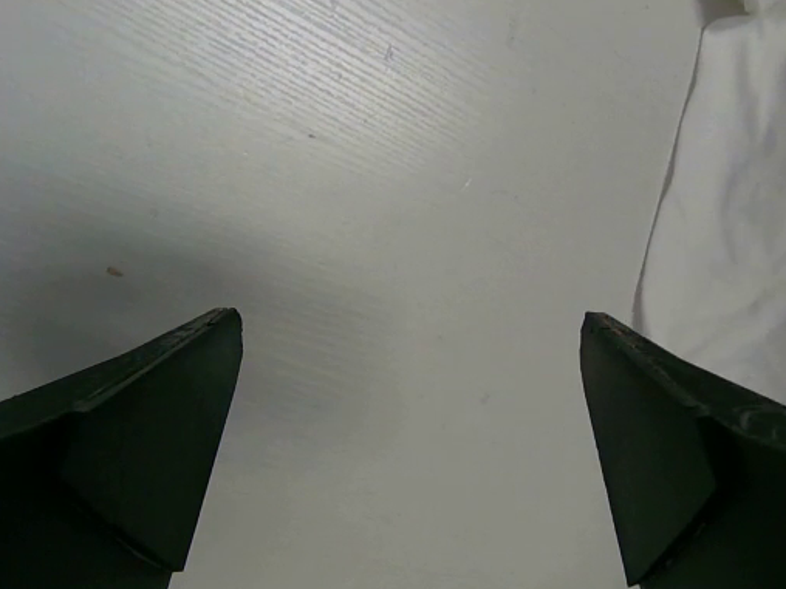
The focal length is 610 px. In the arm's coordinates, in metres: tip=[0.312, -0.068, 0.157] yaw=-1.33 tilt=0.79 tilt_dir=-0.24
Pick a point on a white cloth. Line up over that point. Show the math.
White cloth: pixel (775, 228)
Spot straight below the gripper: (285, 235)
Offset right in the picture ≈ 0.298 m
Offset up in the picture ≈ -0.011 m
Picture right, in the arm's axes = (cos(yaw), sin(yaw)) = (cos(-1.33), sin(-1.33)) = (0.238, -0.971)
Picture up, in the arm's axes = (-sin(yaw), cos(yaw)) = (0.971, 0.238)
Move = offset right × picture right + offset up × picture up = 0.298 × (0.238, -0.971) + (-0.011) × (0.971, 0.238) = (0.060, -0.292) m
Target = tip + move = (0.312, -0.068) + (0.060, -0.292) = (0.372, -0.360) m
Length of the move = √(0.060² + (-0.292)²) = 0.298 m
Lined up already (within 0.02 m)? 0.298 ≥ 0.02, so no
